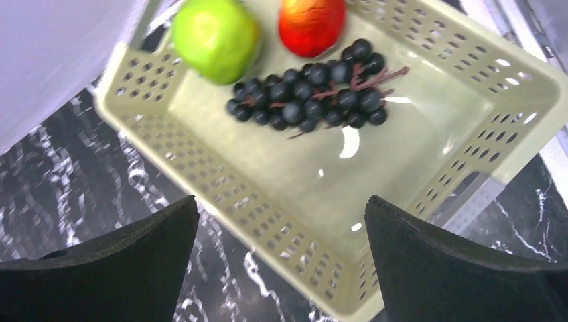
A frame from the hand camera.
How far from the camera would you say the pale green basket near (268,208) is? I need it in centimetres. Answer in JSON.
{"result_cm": 29.1}
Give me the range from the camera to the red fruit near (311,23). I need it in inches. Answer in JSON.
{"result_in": 8.8}
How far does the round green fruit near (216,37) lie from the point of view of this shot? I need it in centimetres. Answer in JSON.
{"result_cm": 23.1}
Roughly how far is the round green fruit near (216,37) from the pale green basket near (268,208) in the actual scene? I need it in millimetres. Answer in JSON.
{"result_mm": 162}
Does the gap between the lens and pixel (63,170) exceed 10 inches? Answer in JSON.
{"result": true}
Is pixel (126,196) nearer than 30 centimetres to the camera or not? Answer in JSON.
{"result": false}
